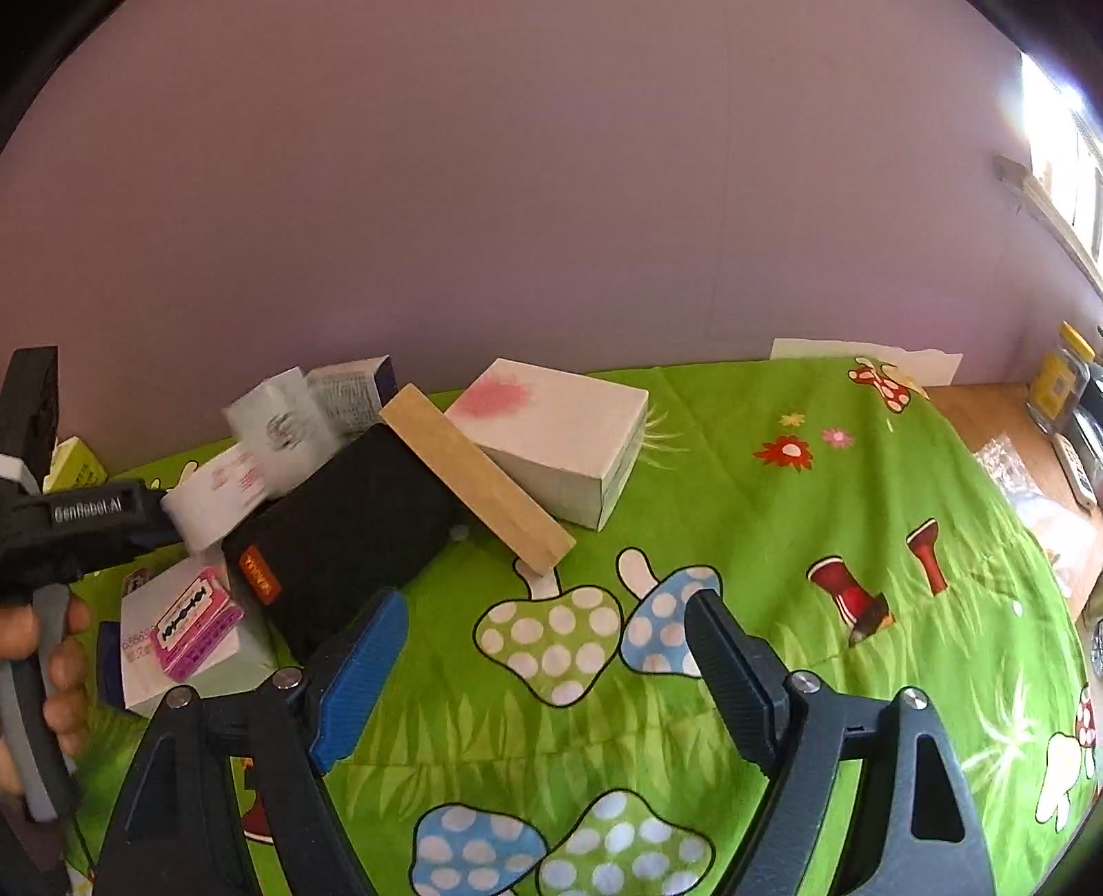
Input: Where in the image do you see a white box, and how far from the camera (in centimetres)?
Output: (566, 442), 18.1 cm
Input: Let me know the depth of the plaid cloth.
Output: Not in view.
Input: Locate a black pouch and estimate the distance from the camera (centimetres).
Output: (345, 531), 15.0 cm
